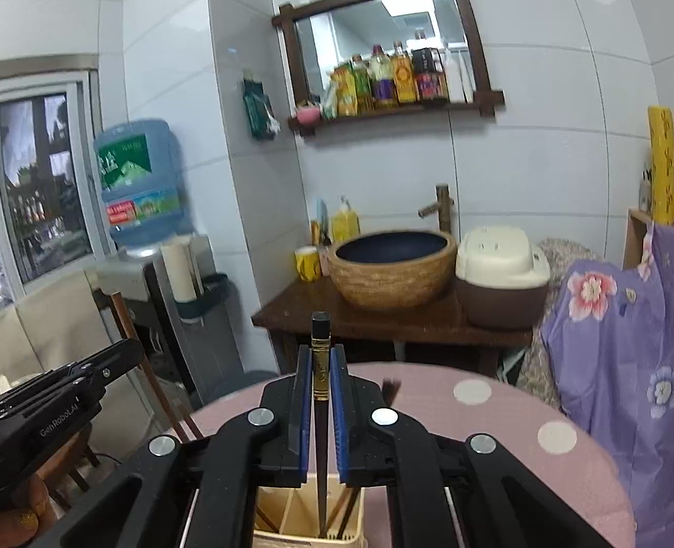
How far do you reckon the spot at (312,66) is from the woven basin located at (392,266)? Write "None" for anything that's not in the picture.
Around 847 millimetres.

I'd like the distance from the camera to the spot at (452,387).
Around 537 millimetres.

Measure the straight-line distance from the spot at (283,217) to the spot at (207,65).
Around 587 millimetres.

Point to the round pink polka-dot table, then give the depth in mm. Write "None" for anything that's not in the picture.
(501,417), 441 millimetres

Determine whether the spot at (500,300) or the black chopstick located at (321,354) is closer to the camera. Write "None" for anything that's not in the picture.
The black chopstick located at (321,354).

